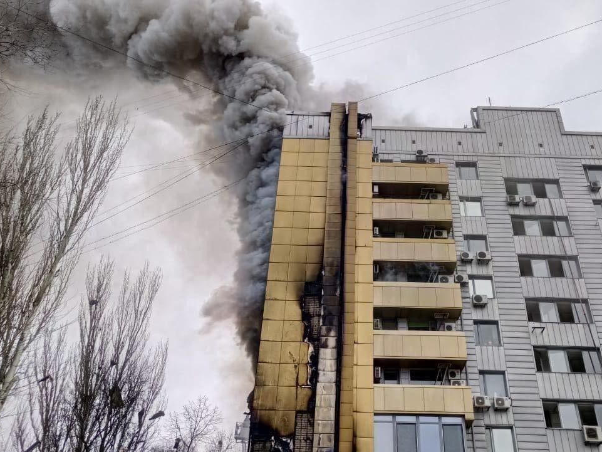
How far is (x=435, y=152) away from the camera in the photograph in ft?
75.7

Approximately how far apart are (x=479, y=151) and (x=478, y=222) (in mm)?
3962

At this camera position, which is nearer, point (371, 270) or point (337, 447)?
point (337, 447)

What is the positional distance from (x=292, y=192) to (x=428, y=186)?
6.18 metres

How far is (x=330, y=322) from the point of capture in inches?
721

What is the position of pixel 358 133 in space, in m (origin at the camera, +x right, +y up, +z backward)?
(2.80, 4.51, -23.29)

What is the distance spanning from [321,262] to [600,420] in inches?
449

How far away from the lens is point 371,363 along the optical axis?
17.5 m

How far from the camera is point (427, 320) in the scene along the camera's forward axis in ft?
63.1

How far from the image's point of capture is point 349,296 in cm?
1880

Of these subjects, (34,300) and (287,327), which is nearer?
(34,300)

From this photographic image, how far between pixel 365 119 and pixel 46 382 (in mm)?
17674

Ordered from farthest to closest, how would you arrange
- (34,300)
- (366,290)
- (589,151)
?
(589,151), (366,290), (34,300)

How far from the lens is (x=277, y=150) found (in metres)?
25.8

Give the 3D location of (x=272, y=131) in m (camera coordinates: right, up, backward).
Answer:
(-1.57, 5.15, -25.96)

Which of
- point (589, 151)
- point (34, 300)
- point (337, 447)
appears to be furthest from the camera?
point (589, 151)

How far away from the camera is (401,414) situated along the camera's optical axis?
1674 centimetres

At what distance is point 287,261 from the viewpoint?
19666 millimetres

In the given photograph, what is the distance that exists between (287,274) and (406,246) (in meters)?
5.16

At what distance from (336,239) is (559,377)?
383 inches

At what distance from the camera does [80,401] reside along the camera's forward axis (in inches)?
630

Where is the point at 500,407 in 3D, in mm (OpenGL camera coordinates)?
(6974, -6358, -16861)

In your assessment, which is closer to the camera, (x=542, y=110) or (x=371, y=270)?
(x=371, y=270)
